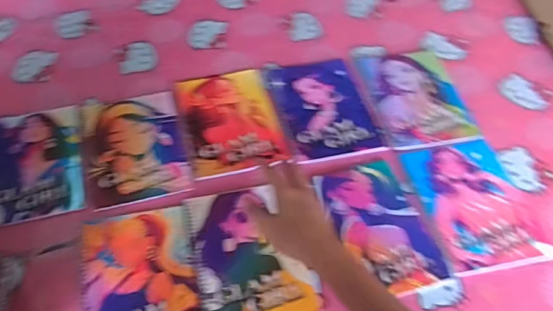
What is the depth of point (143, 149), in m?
0.728
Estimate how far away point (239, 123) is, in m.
0.752
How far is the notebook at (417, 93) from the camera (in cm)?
78.0
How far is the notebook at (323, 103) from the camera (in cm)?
77.0
